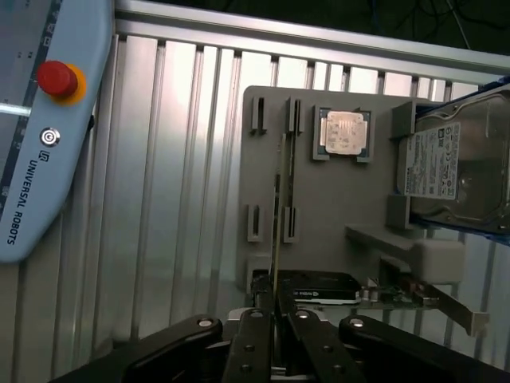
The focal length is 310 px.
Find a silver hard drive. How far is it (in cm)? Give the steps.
Pixel: (451, 163)
Edges: (453, 102), (453, 227)
Size in the image = 227 - 102 = 125 px
True size: about 10.3 cm
Distance = focal length * true size / size in the image = 310 * 10.3 / 125 = 25.5 cm
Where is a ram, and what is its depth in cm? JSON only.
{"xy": [280, 199], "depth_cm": 32.0}
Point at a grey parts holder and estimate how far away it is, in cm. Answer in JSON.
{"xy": [335, 191], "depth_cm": 33.4}
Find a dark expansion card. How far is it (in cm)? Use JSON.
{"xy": [327, 287], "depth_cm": 26.9}
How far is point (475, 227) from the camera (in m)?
0.227
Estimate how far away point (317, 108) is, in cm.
31.9
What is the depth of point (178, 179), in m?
0.329
